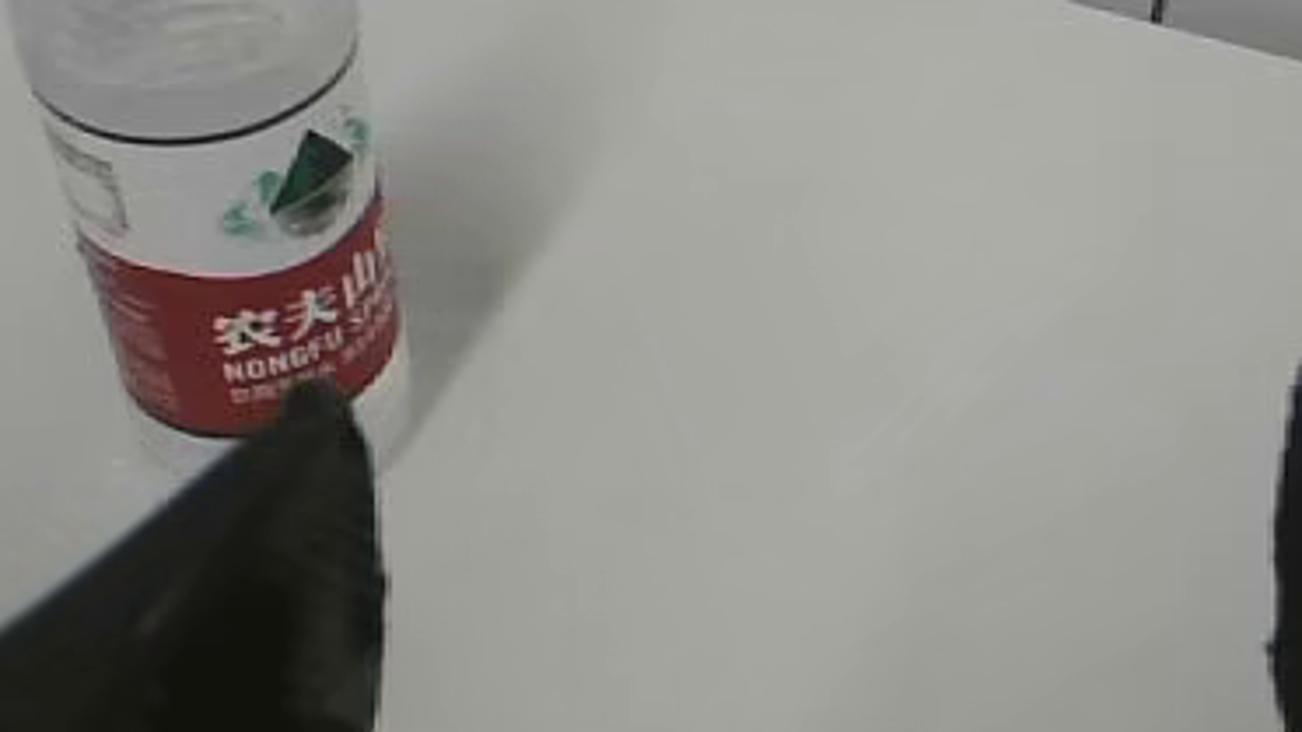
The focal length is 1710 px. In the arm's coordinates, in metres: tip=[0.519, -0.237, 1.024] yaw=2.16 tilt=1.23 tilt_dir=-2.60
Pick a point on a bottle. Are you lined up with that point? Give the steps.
Bottle: at (194, 22)
Going straight down, the gripper lands: below the picture
Error right in the picture ≈ -0.101 m
Error up in the picture ≈ 0.177 m
Picture right, in the arm's axes = (cos(yaw), sin(yaw)) = (cos(2.16), sin(2.16)) = (-0.556, 0.831)
Picture up, in the arm's axes = (-sin(yaw), cos(yaw)) = (-0.831, -0.556)
Move = error right * picture right + error up * picture up = -0.101 * (-0.556, 0.831) + 0.177 * (-0.831, -0.556) = (-0.091, -0.182) m
Goal = tip + move = (0.519, -0.237) + (-0.091, -0.182) = (0.428, -0.419) m
Length of the move = sqrt((-0.091)^2 + (-0.182)^2) = 0.203 m
Lined up (within 0.02 m)? 0.203 >= 0.02, so no
